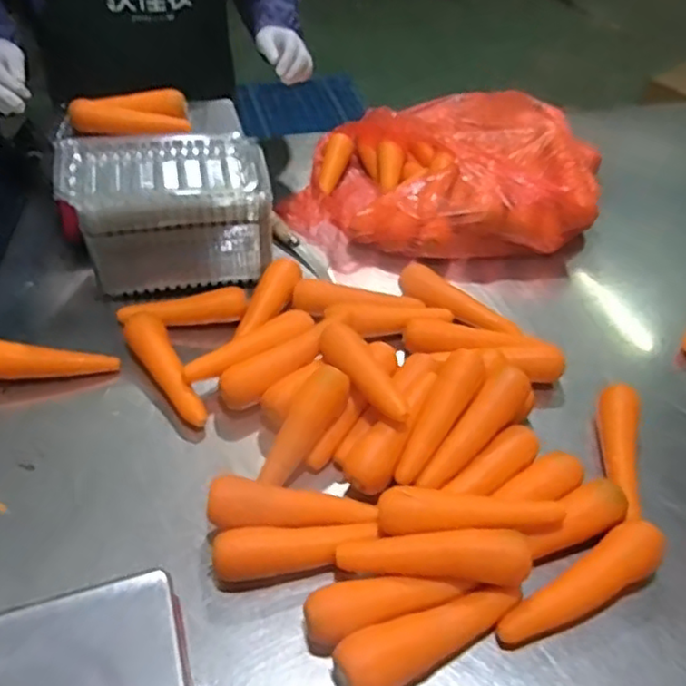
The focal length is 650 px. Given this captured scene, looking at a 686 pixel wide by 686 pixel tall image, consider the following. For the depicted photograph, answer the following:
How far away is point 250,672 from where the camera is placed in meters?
0.567

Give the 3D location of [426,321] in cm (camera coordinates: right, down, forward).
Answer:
(10.7, -2.7, 83.6)

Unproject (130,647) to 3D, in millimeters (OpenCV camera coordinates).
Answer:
(-153, 220, 472)

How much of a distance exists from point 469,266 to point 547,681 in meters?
0.616

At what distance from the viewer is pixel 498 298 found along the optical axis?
100.5cm

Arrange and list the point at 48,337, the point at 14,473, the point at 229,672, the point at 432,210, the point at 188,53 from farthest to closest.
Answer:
1. the point at 188,53
2. the point at 432,210
3. the point at 48,337
4. the point at 14,473
5. the point at 229,672

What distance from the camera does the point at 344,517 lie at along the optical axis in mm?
640

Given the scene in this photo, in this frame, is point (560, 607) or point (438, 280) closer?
point (560, 607)

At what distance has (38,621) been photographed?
1.575ft

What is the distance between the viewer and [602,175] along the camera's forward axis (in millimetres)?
1260

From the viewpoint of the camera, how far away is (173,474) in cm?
71.1

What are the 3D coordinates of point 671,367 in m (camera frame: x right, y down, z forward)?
(0.426, 0.031, 0.846)

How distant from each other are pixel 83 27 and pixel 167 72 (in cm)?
15.6

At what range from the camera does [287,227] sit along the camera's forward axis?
104.9 cm

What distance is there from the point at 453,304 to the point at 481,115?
0.432 metres

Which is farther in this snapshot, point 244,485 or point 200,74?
point 200,74

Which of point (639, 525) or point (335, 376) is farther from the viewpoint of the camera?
point (335, 376)

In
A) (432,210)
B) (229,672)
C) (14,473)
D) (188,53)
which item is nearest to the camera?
(229,672)

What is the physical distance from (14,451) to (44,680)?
1.092 feet

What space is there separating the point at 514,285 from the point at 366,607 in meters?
0.593

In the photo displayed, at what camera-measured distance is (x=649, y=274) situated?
3.322ft

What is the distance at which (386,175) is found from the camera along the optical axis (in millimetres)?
1098

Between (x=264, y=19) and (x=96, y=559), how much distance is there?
946mm
